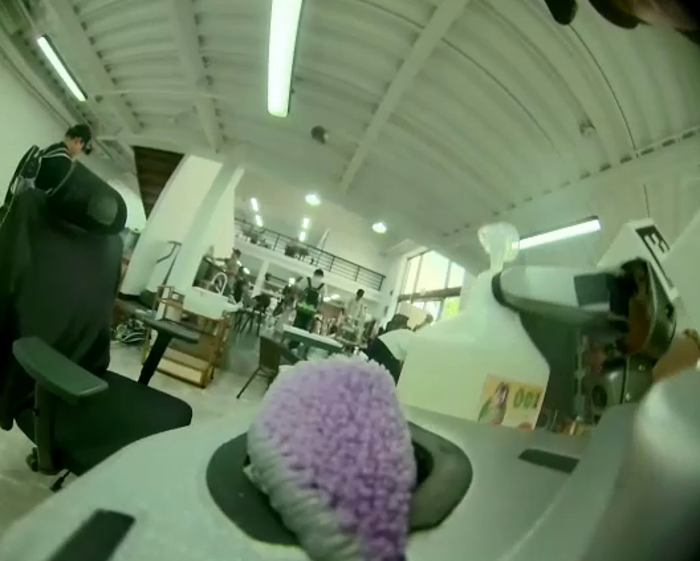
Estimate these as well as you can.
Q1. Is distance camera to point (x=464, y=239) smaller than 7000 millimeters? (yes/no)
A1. Yes

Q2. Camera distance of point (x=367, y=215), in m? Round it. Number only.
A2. 3.00

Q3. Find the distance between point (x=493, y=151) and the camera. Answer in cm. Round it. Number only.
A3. 165

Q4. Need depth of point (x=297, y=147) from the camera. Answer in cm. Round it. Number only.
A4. 239

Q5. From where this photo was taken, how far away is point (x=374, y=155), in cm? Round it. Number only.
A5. 225

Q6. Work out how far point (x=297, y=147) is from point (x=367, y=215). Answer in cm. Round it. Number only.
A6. 137

